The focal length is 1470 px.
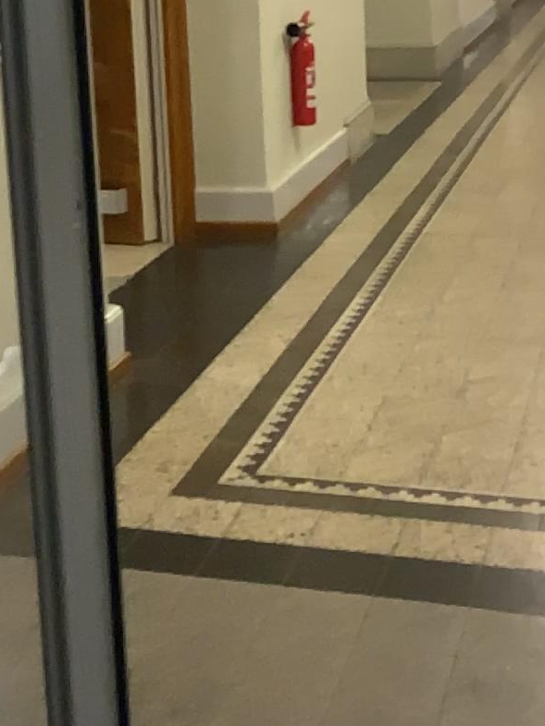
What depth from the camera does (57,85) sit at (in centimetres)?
177

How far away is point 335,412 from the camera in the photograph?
428cm

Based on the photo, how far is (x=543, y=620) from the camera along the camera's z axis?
311 centimetres

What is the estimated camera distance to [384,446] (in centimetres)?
402

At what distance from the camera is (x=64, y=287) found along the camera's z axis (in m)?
1.82

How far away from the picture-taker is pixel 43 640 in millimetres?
1950

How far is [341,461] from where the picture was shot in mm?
3945

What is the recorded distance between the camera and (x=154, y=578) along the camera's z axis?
3.33 m
